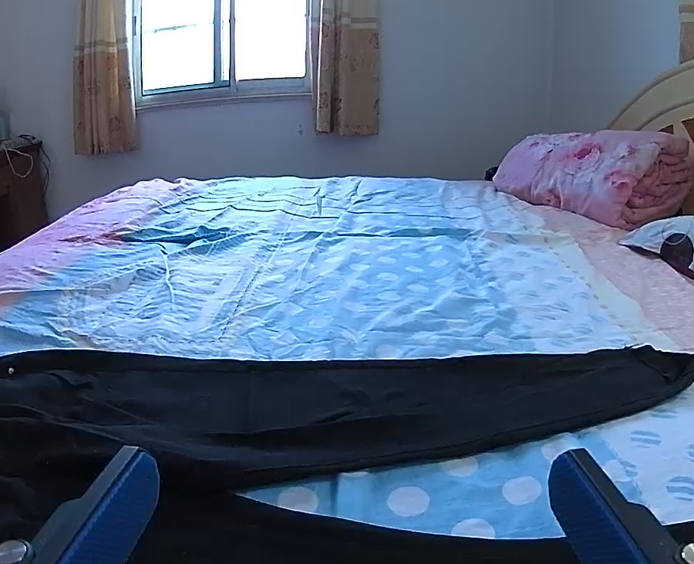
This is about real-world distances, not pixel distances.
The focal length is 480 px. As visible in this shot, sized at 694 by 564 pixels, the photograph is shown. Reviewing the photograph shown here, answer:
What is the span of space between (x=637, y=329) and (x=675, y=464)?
12.45 inches

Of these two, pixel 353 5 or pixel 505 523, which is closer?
pixel 505 523

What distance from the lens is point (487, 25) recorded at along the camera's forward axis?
2106 millimetres

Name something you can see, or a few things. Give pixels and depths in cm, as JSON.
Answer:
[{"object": "bed", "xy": [347, 277], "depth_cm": 73.3}, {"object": "pants", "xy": [270, 400], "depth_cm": 44.6}]

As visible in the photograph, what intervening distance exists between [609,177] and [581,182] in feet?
0.272

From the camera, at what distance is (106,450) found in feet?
1.079

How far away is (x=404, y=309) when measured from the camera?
24.65 inches

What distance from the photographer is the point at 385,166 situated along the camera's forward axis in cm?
236.5

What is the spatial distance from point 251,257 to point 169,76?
1969 millimetres

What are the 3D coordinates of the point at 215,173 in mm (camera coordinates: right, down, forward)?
(-683, -569, 2372)

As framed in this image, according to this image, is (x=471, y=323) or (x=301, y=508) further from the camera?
(x=471, y=323)

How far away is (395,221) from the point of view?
104.6 centimetres

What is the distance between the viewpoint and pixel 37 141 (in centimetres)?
215.7

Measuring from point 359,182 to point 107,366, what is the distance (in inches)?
45.51

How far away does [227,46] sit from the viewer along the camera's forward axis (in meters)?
2.214

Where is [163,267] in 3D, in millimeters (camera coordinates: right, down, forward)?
(-315, -28, 772)

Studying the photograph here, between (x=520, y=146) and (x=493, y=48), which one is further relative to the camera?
(x=493, y=48)

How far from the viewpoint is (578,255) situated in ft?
2.767
